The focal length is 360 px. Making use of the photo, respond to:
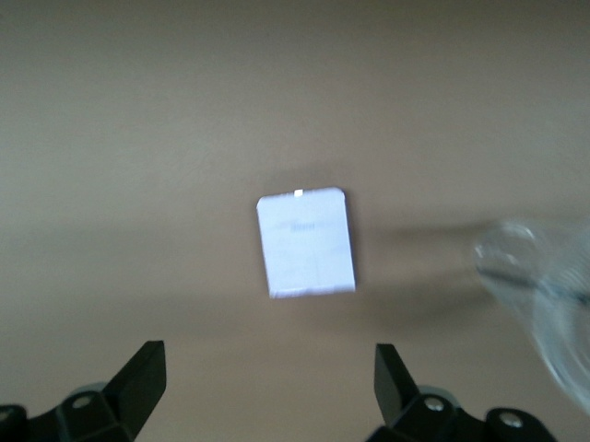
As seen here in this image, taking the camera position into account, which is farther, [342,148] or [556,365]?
[342,148]

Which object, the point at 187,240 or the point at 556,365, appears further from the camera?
the point at 187,240

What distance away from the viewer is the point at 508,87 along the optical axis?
285 mm

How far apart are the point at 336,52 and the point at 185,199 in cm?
18.3

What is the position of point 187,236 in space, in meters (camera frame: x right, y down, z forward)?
(-0.101, 0.013, 0.329)

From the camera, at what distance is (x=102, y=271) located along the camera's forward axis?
0.342 meters

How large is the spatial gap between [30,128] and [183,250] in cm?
18.7

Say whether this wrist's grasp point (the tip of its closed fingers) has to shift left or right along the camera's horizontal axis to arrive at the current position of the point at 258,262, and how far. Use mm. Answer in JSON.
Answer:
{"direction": "left", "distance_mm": 24}

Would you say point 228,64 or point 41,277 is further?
point 41,277

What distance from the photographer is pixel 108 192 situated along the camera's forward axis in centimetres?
33.3

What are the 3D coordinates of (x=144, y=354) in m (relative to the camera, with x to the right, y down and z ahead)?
(-0.058, 0.050, 0.135)

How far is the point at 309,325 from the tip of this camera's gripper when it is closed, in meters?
0.167

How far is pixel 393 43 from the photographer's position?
0.956ft

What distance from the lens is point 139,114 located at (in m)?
0.321

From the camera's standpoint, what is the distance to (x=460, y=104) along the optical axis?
0.953ft

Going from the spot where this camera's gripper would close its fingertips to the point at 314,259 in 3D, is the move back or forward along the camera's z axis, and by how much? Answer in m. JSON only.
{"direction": "forward", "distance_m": 0.144}

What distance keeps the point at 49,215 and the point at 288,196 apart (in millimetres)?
235

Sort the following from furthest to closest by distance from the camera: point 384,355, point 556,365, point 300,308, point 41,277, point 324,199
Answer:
point 41,277 → point 300,308 → point 324,199 → point 556,365 → point 384,355

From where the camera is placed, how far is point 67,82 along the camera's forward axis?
32.6 centimetres

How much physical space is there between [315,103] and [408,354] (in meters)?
0.236

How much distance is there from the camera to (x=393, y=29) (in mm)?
290

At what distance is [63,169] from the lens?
0.336 m

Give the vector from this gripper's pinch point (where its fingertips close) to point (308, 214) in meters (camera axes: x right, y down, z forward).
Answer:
(0.020, -0.067, 0.141)

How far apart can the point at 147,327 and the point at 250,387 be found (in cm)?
11.5

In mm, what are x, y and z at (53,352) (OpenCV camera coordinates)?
(-248, 132, 359)

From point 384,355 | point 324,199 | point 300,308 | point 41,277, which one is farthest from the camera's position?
point 41,277

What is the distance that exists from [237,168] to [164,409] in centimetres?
25.0
